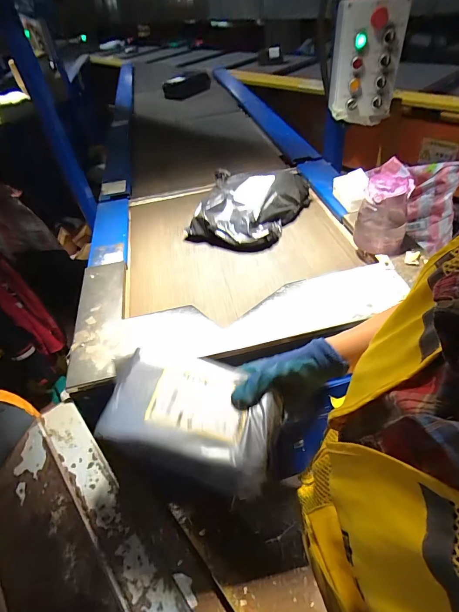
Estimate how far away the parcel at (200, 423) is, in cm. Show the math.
Edge pixels: (101, 414), (269, 467)
True size: about 23.6 cm
Size in the image = sqrt((269 - 101)^2 + (467 - 414)^2) = 176 px
Focal length: about 340 px
Depth = focal length * true size / size in the image = 340 * 23.6 / 176 = 45.6 cm
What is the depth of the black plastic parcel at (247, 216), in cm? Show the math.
Edge pixels: (195, 209), (308, 205)
True size: about 34.9 cm
Size in the image = sqrt((308 - 195)^2 + (209 - 205)^2) = 113 px
Depth = focal length * true size / size in the image = 340 * 34.9 / 113 = 105.0 cm
